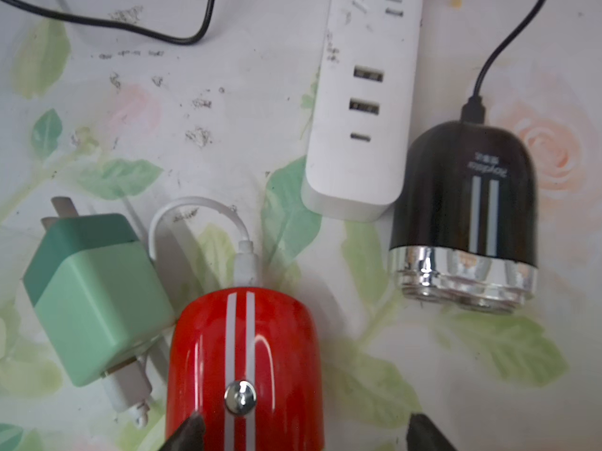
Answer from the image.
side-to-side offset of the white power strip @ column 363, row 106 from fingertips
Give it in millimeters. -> right by 23
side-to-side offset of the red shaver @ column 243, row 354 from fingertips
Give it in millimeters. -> left by 21
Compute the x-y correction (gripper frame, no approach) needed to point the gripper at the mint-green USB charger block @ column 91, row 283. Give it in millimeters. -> left by 71 and up by 32
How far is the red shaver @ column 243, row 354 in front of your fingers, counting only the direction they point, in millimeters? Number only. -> 13
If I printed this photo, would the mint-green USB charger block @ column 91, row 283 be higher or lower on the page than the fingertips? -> higher
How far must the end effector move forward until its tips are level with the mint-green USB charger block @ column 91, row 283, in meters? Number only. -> 0.025
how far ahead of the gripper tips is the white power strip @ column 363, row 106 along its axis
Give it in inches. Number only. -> 3.2
